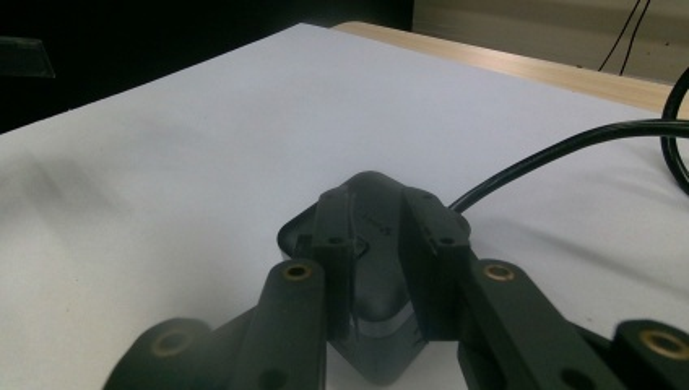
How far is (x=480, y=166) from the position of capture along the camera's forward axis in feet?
0.818

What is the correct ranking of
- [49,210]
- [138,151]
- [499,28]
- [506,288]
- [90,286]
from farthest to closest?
1. [499,28]
2. [138,151]
3. [49,210]
4. [90,286]
5. [506,288]

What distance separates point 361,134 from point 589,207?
6.61 inches

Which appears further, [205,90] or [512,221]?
[205,90]

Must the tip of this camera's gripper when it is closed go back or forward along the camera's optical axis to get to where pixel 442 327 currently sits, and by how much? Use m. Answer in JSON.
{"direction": "back", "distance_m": 0.039}

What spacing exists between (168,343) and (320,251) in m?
0.032

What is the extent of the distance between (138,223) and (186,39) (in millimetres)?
612

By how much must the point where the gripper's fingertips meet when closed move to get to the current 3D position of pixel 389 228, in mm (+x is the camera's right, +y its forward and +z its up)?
(9, 24, -6)

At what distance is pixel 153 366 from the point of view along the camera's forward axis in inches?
2.09

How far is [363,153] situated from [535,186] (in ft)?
0.401

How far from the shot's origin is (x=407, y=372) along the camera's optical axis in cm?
15.2

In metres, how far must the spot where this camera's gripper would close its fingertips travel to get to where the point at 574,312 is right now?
0.122

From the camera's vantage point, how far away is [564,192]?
0.727 feet

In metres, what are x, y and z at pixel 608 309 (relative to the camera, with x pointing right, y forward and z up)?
(0.124, 0.164, -0.054)

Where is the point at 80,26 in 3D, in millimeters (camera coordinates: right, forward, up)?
(-433, 577, 276)

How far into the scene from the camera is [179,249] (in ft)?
0.720

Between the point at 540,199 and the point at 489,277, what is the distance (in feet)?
0.593

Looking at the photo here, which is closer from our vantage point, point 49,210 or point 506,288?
point 506,288

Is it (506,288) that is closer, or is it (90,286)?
(506,288)

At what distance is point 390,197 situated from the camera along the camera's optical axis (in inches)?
5.89

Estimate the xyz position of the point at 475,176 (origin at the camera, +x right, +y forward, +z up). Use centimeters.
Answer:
(9.0, 24.2, 1.3)

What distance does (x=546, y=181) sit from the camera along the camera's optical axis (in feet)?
0.757

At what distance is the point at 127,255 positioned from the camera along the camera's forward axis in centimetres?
22.0

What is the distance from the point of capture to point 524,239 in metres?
0.198

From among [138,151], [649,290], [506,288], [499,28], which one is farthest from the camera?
[499,28]

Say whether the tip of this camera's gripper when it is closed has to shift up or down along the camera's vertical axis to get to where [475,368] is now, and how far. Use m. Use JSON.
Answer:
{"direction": "down", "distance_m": 0.024}

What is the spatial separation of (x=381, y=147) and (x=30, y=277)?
247mm
